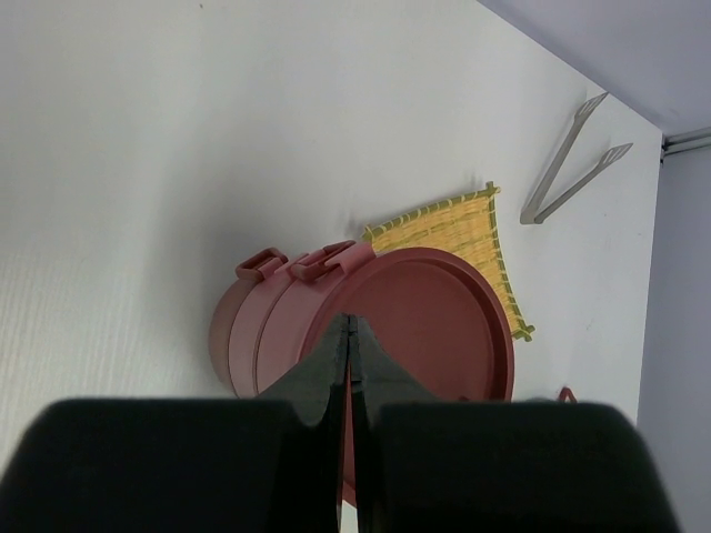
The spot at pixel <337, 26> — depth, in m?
0.478 m from the camera.
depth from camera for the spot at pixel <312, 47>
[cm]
It's 46.3 cm away.
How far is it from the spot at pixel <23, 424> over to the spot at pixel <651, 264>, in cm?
About 101.9 cm.
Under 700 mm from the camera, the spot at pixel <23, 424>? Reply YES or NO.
YES
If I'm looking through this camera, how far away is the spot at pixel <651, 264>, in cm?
Depth: 87.0 cm.
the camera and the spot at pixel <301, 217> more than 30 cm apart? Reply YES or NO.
YES
